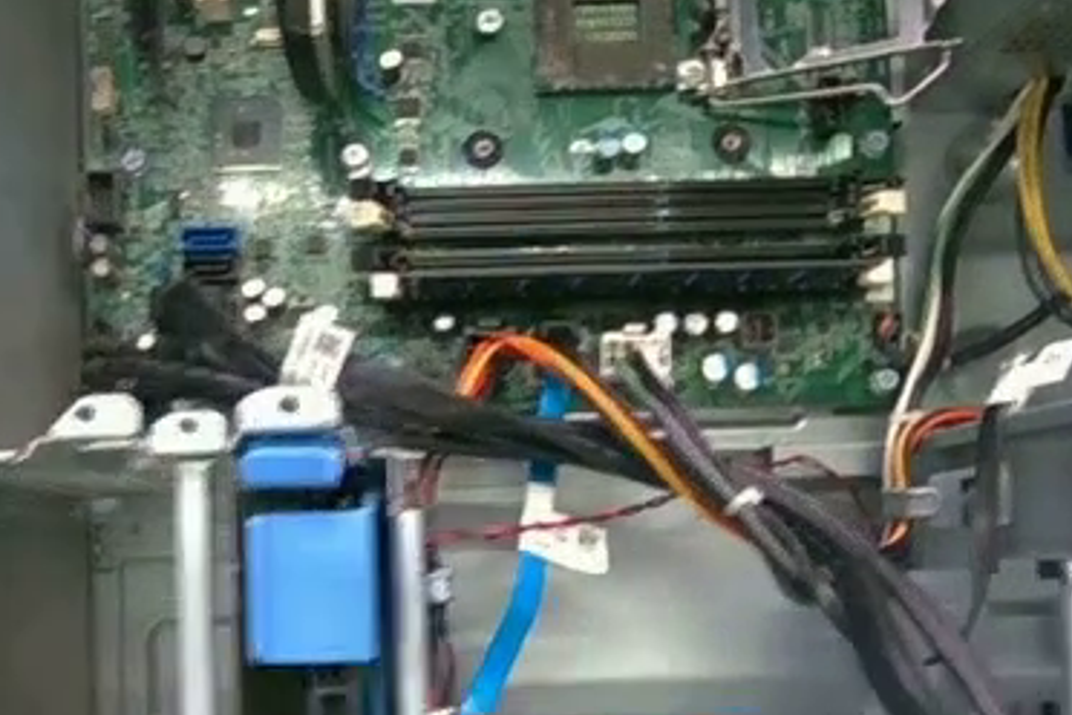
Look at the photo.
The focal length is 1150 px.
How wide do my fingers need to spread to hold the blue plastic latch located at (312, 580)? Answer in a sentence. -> The estimated width of the blue plastic latch located at (312, 580) is 2 centimeters.
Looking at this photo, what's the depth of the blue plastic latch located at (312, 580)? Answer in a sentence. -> Relative to the camera, the blue plastic latch located at (312, 580) sits at a depth of 20 centimeters.
